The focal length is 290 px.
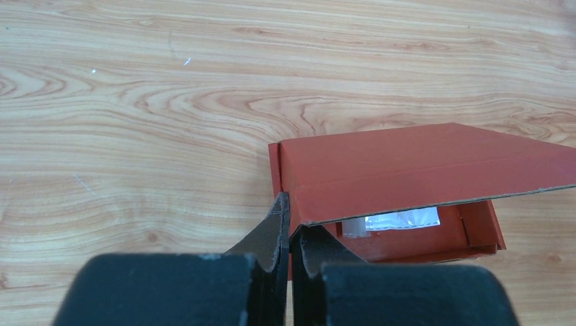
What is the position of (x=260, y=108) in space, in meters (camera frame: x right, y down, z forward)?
(-0.024, -0.042, 0.215)

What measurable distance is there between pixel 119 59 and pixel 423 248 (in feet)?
0.821

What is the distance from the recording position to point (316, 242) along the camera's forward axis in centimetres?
8.7

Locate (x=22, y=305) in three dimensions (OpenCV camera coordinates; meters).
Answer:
(-0.145, 0.075, 0.156)

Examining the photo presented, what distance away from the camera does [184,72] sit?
0.216 m

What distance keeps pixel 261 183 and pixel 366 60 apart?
0.451ft

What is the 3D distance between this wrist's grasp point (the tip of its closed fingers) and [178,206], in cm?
7.9

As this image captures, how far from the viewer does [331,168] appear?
0.405 feet

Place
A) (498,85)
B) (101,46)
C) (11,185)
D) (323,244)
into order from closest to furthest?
(323,244)
(11,185)
(101,46)
(498,85)

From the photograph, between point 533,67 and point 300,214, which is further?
point 533,67

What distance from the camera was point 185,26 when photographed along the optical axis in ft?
0.752

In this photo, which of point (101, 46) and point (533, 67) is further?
point (533, 67)

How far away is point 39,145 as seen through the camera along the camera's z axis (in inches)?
7.24

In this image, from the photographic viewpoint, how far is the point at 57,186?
17.8cm

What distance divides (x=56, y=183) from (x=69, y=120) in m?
0.043

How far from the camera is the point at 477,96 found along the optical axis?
0.813ft

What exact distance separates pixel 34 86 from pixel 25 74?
12 millimetres

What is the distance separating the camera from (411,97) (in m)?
0.237

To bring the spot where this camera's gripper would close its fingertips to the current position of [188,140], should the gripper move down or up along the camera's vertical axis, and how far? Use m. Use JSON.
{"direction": "up", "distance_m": 0.034}

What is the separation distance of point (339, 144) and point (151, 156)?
12.1 cm

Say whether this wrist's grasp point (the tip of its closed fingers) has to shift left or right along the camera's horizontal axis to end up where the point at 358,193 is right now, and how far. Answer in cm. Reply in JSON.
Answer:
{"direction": "right", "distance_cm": 2.4}

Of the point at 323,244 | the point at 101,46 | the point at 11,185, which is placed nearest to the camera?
the point at 323,244

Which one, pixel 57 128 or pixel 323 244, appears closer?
pixel 323 244

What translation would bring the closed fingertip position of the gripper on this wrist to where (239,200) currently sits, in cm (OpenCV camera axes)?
(-3.3, 0.5, 4.1)

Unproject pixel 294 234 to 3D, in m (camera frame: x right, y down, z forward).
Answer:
(0.000, 0.022, 0.095)

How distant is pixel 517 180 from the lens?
0.101 m

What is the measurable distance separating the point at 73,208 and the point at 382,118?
0.711 feet
